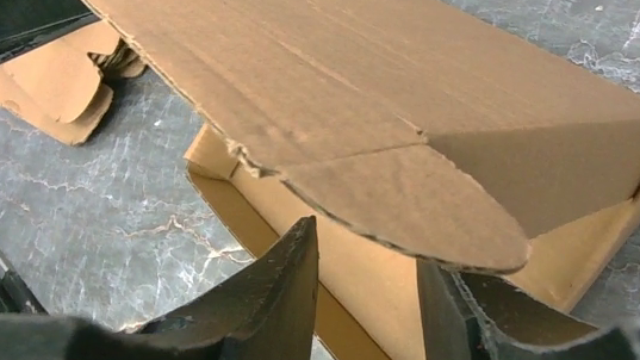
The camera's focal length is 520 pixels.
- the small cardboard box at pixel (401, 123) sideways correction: right by 0.3 inches
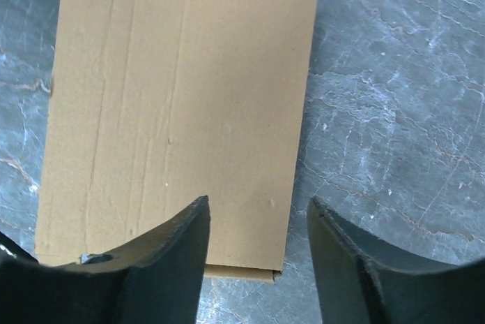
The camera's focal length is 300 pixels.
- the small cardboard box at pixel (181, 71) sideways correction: left by 2.0 inches
